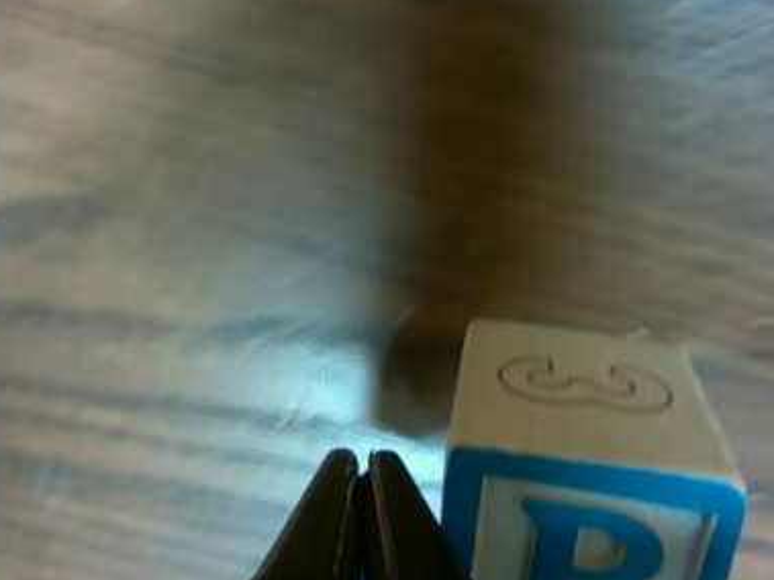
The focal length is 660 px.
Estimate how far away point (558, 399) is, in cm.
8.2
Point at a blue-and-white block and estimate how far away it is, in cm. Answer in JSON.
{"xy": [595, 491], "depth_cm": 7.3}
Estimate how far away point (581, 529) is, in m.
0.075
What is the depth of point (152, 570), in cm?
13.1
